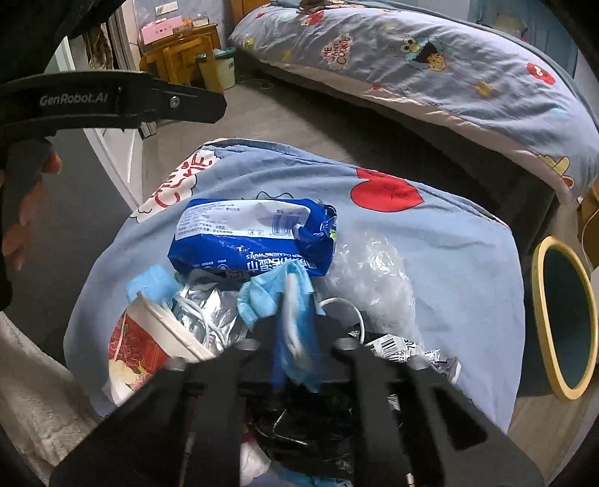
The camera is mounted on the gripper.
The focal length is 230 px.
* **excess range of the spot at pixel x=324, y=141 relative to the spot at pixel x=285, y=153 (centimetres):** 44.2
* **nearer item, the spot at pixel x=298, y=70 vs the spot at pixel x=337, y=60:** spot at pixel x=337, y=60
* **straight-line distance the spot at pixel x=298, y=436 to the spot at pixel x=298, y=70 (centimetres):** 109.3
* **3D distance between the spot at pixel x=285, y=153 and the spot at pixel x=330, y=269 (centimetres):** 20.4
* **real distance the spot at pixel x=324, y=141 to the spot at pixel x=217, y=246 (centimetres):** 70.6
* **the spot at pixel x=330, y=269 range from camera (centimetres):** 17.3
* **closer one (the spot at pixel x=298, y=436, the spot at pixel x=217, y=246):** spot at pixel x=298, y=436
